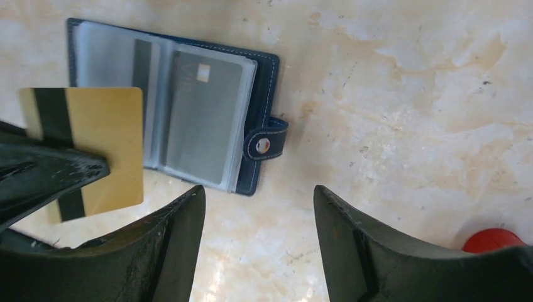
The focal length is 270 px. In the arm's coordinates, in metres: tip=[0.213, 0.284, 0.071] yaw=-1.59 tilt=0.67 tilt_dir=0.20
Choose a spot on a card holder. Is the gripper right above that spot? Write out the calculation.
Card holder: at (265, 128)
Where the gripper would land: (274, 164)
Error right in the picture ≈ -0.001 m
Error up in the picture ≈ 0.031 m
Picture right, in the arm's axes = (cos(yaw), sin(yaw)) = (cos(-1.59), sin(-1.59)) = (-0.019, -1.000)
Picture up, in the arm's axes = (-sin(yaw), cos(yaw)) = (1.000, -0.019)
Move = error right × picture right + error up × picture up = -0.001 × (-0.019, -1.000) + 0.031 × (1.000, -0.019) = (0.031, 0.000) m
Target = tip + move = (0.213, 0.284) + (0.031, 0.000) = (0.244, 0.284) m
Length of the move = √(0.031² + 0.000²) = 0.031 m
Lined up (within 0.02 m)? 0.031 ≥ 0.02, so no
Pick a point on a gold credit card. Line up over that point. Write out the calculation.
Gold credit card: at (83, 119)
Where the gripper would land: (274, 164)
Error right in the picture ≈ -0.095 m
Error up in the picture ≈ 0.038 m
Picture right, in the arm's axes = (cos(yaw), sin(yaw)) = (cos(-1.59), sin(-1.59)) = (-0.019, -1.000)
Picture up, in the arm's axes = (-sin(yaw), cos(yaw)) = (1.000, -0.019)
Move = error right × picture right + error up × picture up = -0.095 × (-0.019, -1.000) + 0.038 × (1.000, -0.019) = (0.040, 0.094) m
Target = tip + move = (0.213, 0.284) + (0.040, 0.094) = (0.253, 0.378) m
Length of the move = √(0.040² + 0.094²) = 0.102 m
Lined up already (within 0.02 m)? 0.102 ≥ 0.02, so no
